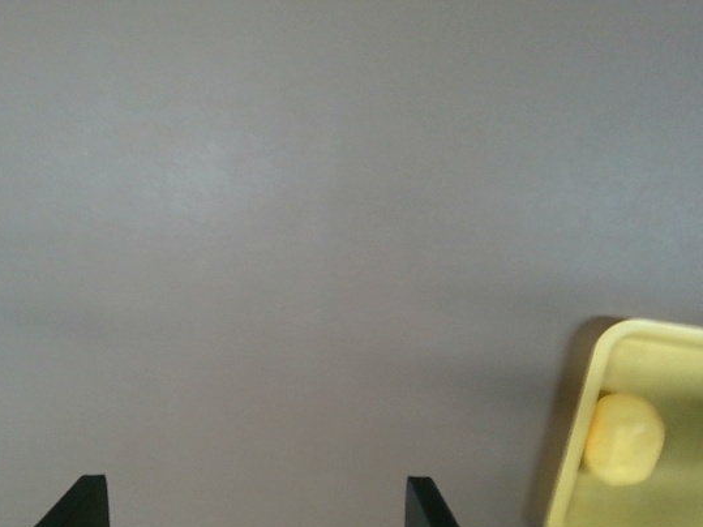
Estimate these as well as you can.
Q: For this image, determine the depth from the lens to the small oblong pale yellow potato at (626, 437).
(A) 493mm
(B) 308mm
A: A
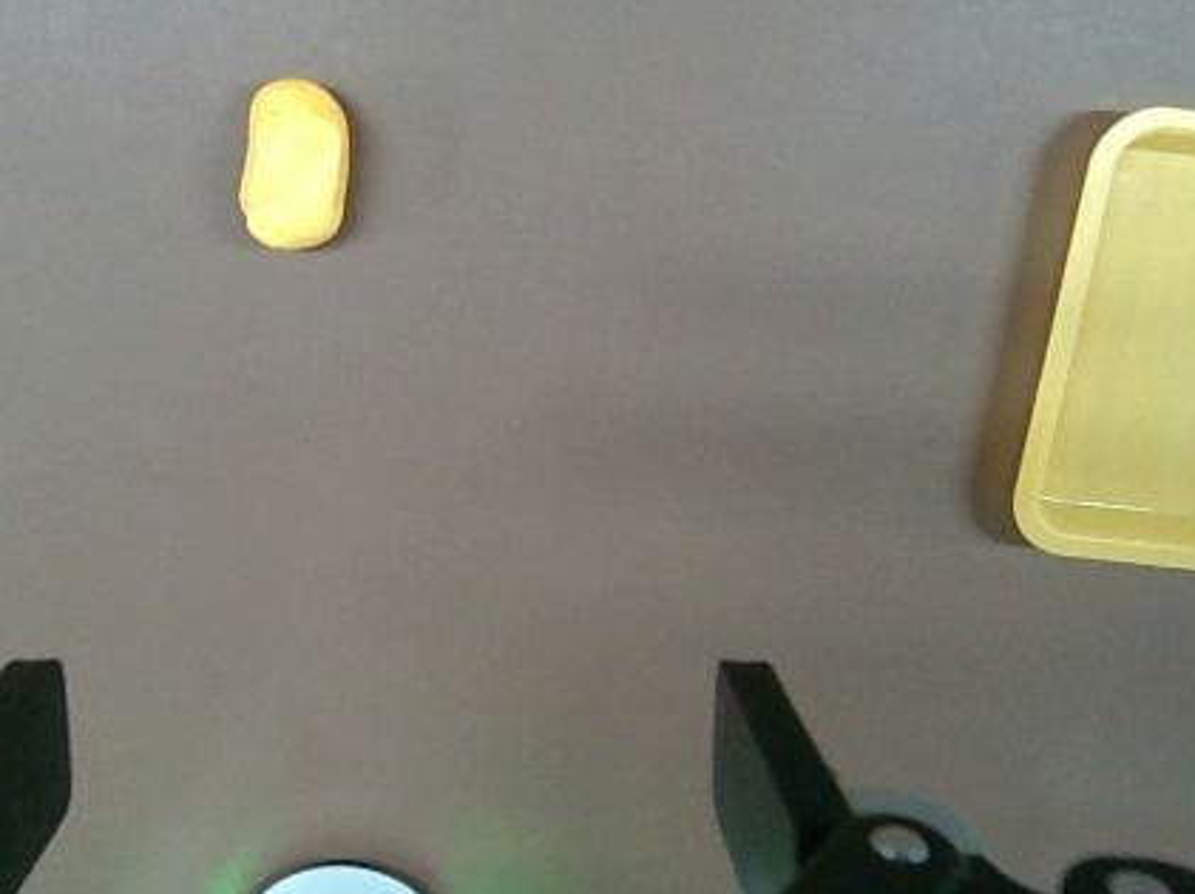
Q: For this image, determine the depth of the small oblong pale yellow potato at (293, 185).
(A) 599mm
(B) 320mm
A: A
